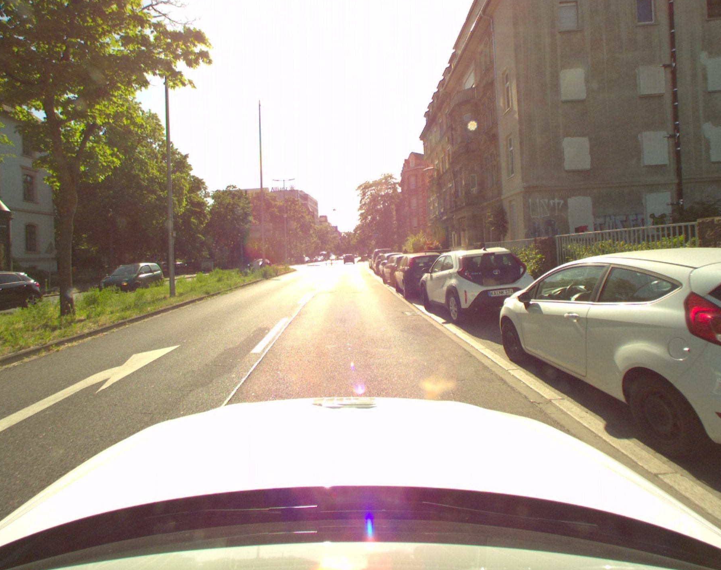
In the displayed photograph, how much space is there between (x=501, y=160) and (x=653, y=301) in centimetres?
2295

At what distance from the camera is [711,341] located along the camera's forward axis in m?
2.76

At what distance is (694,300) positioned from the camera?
9.68ft

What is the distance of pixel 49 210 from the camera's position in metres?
32.6

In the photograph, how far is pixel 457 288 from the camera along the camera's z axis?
8111 mm

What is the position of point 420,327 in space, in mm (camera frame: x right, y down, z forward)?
(1207, 846, 8292)

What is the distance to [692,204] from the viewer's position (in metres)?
20.8

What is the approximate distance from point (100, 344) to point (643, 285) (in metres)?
7.82

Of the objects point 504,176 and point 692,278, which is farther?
point 504,176

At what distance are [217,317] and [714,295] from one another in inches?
357

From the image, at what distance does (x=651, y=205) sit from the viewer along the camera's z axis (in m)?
20.7

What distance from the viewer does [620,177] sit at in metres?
20.7

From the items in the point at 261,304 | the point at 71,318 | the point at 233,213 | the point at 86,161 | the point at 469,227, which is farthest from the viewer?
the point at 233,213

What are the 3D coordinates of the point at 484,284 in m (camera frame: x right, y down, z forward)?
(2.46, -0.03, 8.02)

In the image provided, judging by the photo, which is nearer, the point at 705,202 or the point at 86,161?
the point at 86,161

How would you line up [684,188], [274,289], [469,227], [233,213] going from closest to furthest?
[274,289], [684,188], [469,227], [233,213]

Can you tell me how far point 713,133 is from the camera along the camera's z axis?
67.4 ft

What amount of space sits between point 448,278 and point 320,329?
3.02m

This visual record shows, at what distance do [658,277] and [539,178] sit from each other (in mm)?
19597

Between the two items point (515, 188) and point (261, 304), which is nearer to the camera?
point (261, 304)

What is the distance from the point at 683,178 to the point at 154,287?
26.4 m

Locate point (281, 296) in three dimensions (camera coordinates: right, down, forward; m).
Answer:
(-2.99, 0.40, 14.36)

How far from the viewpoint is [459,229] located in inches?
1219
